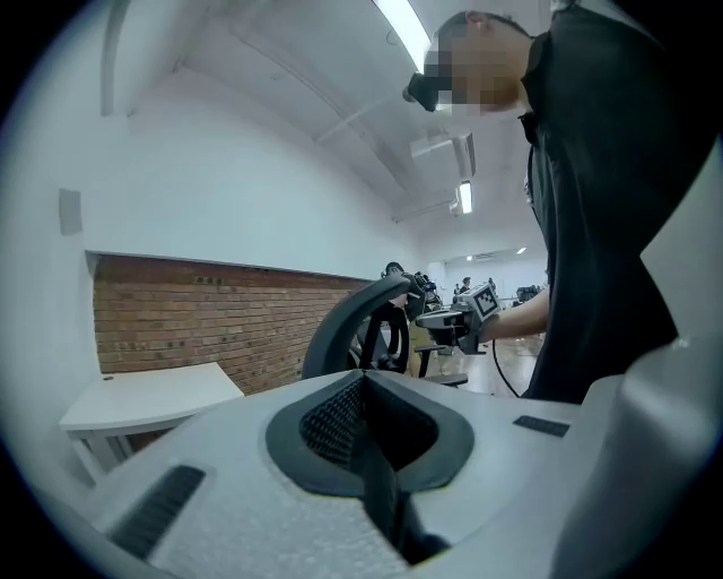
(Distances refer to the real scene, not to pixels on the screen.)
dist the spot at (350, 259) to the spot at (486, 309)	6 feet
the spot at (350, 259) depth value	7 feet
the spot at (355, 219)–the spot at (271, 262) distance	5 feet
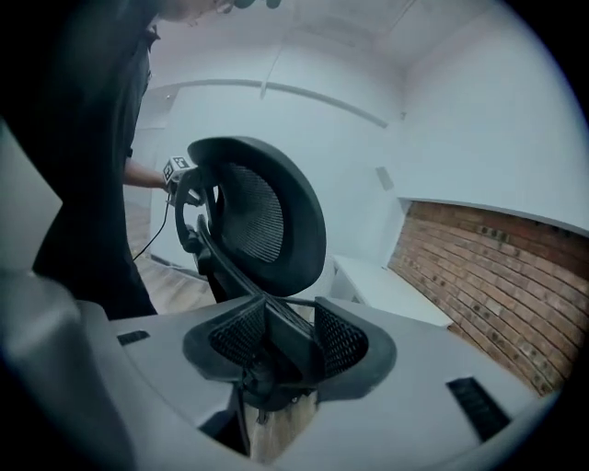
dist the spot at (334, 235) to the spot at (404, 254)	2 feet
the spot at (405, 274) depth value	3 feet
the spot at (341, 269)–the spot at (405, 274) distance	2 feet
